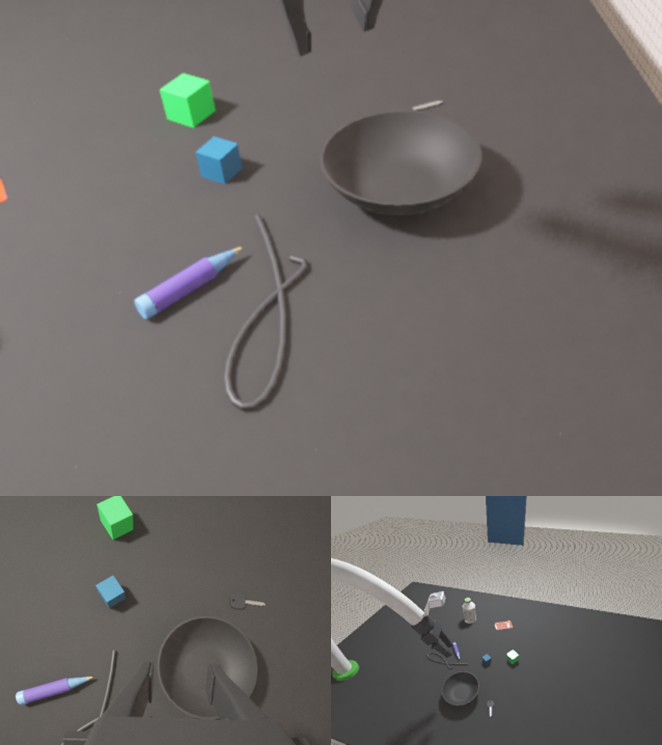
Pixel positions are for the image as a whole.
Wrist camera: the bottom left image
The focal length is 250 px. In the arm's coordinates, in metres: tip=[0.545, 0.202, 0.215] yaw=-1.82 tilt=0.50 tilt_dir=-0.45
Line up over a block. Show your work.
Block: pixel (115, 516)
Spot straight below the gripper: (162, 679)
Offset right in the image ≈ -0.075 m
Offset up in the image ≈ 0.221 m
Image right, in the arm's axes = (cos(yaw), sin(yaw)) = (cos(-1.82), sin(-1.82)) = (-0.247, -0.969)
Image up, in the arm's axes = (-sin(yaw), cos(yaw)) = (0.969, -0.247)
Move = offset right × image right + offset up × image up = -0.075 × (-0.247, -0.969) + 0.221 × (0.969, -0.247) = (0.233, 0.018) m
Target = tip + move = (0.545, 0.202) + (0.233, 0.018) = (0.778, 0.220) m
Length of the move = √(0.233² + 0.018²) = 0.234 m
Already lined up (within 0.02 m)? 0.234 ≥ 0.02, so no
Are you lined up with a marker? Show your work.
Marker: pixel (48, 689)
Spot straight below the gripper: (162, 679)
Offset right in the image ≈ -0.144 m
Offset up in the image ≈ -0.018 m
Image right, in the arm's axes = (cos(yaw), sin(yaw)) = (cos(-1.82), sin(-1.82)) = (-0.247, -0.969)
Image up, in the arm's axes = (-sin(yaw), cos(yaw)) = (0.969, -0.247)
Move = offset right × image right + offset up × image up = -0.144 × (-0.247, -0.969) + (-0.018) × (0.969, -0.247) = (0.018, 0.144) m
Target = tip + move = (0.545, 0.202) + (0.018, 0.144) = (0.563, 0.346) m
Length of the move = √(0.018² + 0.144²) = 0.145 m
Lined up (within 0.02 m)? 0.145 ≥ 0.02, so no
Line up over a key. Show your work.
Key: pixel (241, 601)
Spot straight below the gripper: (162, 679)
Offset right in the image ≈ 0.123 m
Offset up in the image ≈ 0.126 m
Image right, in the arm's axes = (cos(yaw), sin(yaw)) = (cos(-1.82), sin(-1.82)) = (-0.247, -0.969)
Image up, in the arm's axes = (-sin(yaw), cos(yaw)) = (0.969, -0.247)
Move = offset right × image right + offset up × image up = 0.123 × (-0.247, -0.969) + 0.126 × (0.969, -0.247) = (0.092, -0.150) m
Target = tip + move = (0.545, 0.202) + (0.092, -0.150) = (0.637, 0.052) m
Length of the move = √(0.092² + (-0.150)²) = 0.176 m
Already lined up (within 0.02 m)? 0.176 ≥ 0.02, so no
